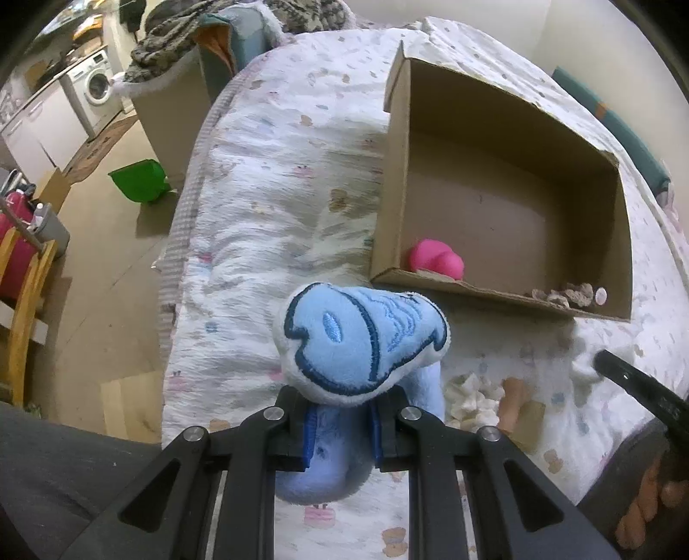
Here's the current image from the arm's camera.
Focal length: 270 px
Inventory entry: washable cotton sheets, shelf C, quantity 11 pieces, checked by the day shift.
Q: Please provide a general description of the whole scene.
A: The photo shows an indoor room viewed from above a bed or similar surface covered with a pale patterned cloth, with a gripper in the foreground. An open box containing a few small items rests on the cloth. To the left, the floor leads towards a washing machine and white cabinets in the background.
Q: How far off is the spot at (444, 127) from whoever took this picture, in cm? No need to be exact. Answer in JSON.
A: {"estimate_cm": 23}
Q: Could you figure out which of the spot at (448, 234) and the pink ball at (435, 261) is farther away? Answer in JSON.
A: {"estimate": "spot at (448, 234)"}
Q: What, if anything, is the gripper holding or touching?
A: The gripper is holding a soft blue plush item with white edging and dark blue stitching.
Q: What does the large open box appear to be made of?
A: Brown cardboard.
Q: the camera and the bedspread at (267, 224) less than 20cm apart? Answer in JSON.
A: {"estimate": false}
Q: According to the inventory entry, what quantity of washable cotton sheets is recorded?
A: The recorded quantity is 11 pieces.
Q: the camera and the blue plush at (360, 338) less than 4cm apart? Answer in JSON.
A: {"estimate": false}
